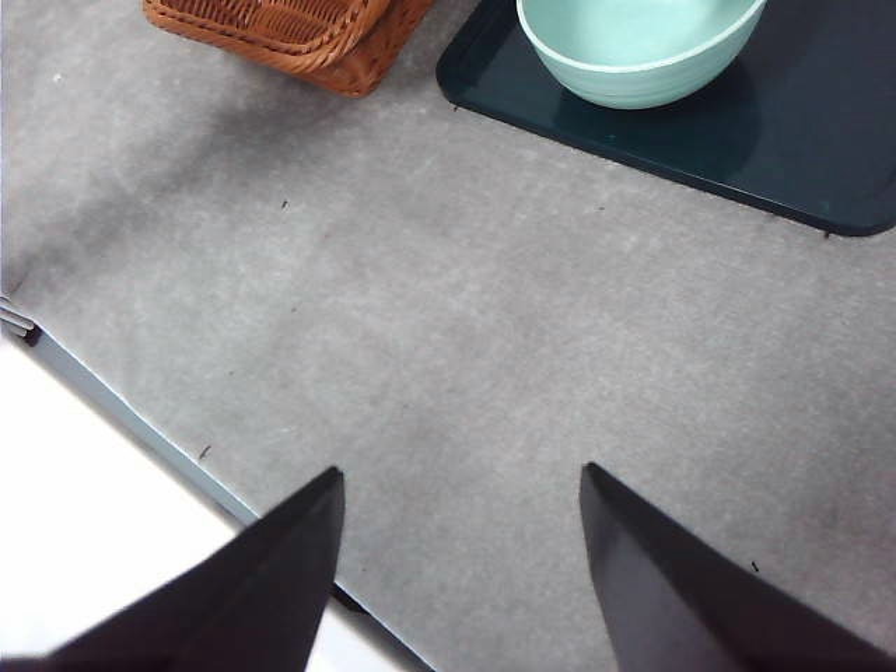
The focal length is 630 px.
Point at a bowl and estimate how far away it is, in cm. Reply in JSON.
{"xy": [636, 49], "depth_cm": 35.3}
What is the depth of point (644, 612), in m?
0.09
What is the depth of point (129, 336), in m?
0.40
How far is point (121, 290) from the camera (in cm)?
41.6
